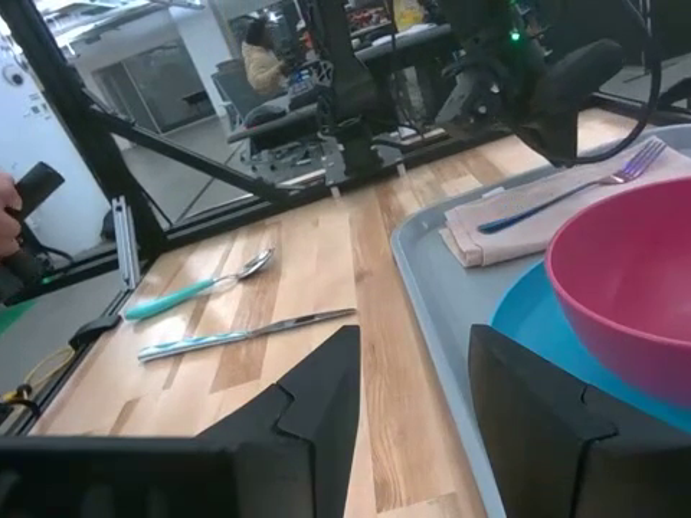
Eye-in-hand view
At what distance from the camera does the blue-handled fork at (573, 189) appear in meters?
0.444 m
What is the distance between the camera and pixel (576, 387) in meters?
0.071 m
How far off is pixel (212, 327) from whoever took this picture in meters?
0.496 m
farther from camera: pixel (282, 148) than pixel (495, 439)? (Y/N)
Y
distance camera pixel (573, 207)
(in meters)
0.419 m
Who is nearer to the camera, pixel (468, 169) or pixel (435, 241)?
Pixel (435, 241)
Estimate, in the real 3D scene, the distance from the blue-handled fork at (573, 189) to pixel (435, 241). (in meters)
0.144 m
